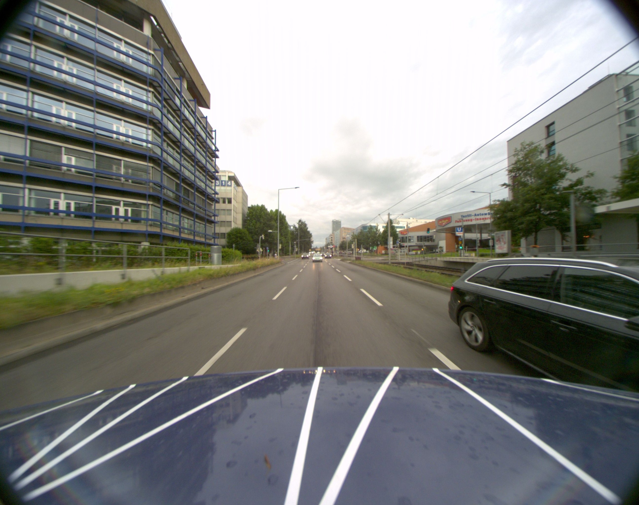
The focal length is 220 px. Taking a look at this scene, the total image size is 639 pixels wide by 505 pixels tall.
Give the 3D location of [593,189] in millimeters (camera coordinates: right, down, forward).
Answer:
(33732, -8018, 27725)

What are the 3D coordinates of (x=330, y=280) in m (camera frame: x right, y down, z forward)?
(0.61, 1.54, 13.62)

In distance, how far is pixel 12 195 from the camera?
1681 cm

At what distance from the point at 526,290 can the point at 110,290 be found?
10.3 metres

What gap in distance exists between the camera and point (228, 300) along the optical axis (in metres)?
8.54

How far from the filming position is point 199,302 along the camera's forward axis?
8402 millimetres

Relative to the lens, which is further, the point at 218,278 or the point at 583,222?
the point at 583,222

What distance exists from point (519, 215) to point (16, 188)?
48.6 metres

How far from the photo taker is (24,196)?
1720 centimetres

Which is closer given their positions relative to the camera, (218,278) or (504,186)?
(218,278)

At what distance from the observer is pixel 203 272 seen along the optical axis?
38.0ft

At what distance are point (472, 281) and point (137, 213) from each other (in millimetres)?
33034

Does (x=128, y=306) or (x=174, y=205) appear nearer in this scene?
(x=128, y=306)

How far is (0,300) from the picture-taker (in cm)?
431

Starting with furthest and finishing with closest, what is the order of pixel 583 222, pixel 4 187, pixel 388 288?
pixel 583 222 → pixel 4 187 → pixel 388 288

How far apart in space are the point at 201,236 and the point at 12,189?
57.1 feet

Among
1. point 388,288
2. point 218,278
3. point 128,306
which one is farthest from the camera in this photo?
point 218,278

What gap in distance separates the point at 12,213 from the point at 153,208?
34.3 feet

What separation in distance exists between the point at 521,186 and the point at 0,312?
148 feet

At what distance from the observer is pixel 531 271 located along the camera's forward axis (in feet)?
10.4

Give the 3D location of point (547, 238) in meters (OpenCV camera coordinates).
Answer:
(35.94, -2.67, 35.59)

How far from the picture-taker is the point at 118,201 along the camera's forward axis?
20.8m

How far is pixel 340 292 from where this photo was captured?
30.6ft
